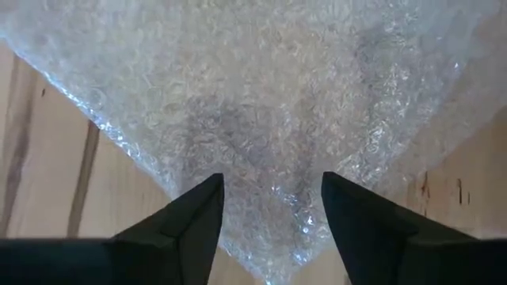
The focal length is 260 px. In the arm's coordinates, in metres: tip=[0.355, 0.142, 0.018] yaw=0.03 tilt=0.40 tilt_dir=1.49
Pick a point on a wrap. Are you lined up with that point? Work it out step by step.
Wrap: at (272, 181)
Where the gripper would land: (271, 180)
Offset right in the image ≈ 0.000 m
Offset up in the image ≈ -0.001 m
Image right, in the arm's axes = (cos(yaw), sin(yaw)) = (cos(0.03), sin(0.03)) = (1.000, 0.030)
Image up, in the arm's axes = (-sin(yaw), cos(yaw)) = (-0.030, 1.000)
Move = offset right × image right + offset up × image up = 0.000 × (1.000, 0.030) + (-0.001) × (-0.030, 1.000) = (0.000, -0.001) m
Goal = tip + move = (0.355, 0.142) + (0.000, -0.001) = (0.355, 0.141) m
Distance to move = √(0.000² + (-0.001)²) = 0.001 m
Lined up (within 0.02 m)? 0.001 < 0.02, so yes
